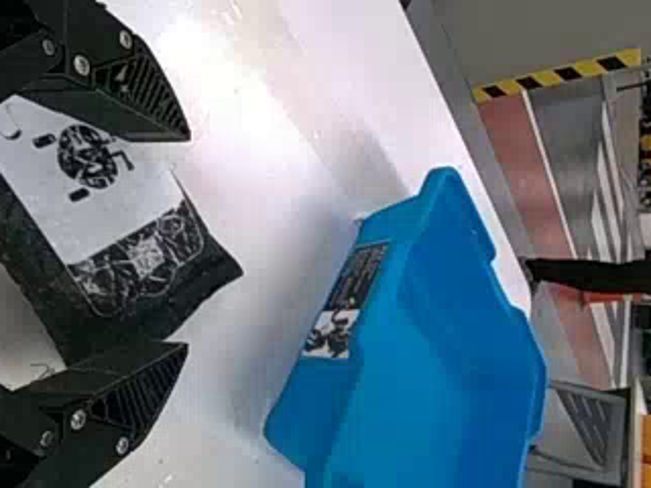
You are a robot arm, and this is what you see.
1. Find a blue bin. Give the pixel, then the depth in feet.
(418, 344), 1.4 ft
2. Need depth of the spot at pixel (584, 405) from the camera.
About 6.6 ft.
3. Tell me the distance from the viewpoint to the spot at pixel (590, 70).
About 6.8 ft.
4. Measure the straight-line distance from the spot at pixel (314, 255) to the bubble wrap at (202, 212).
Not found.
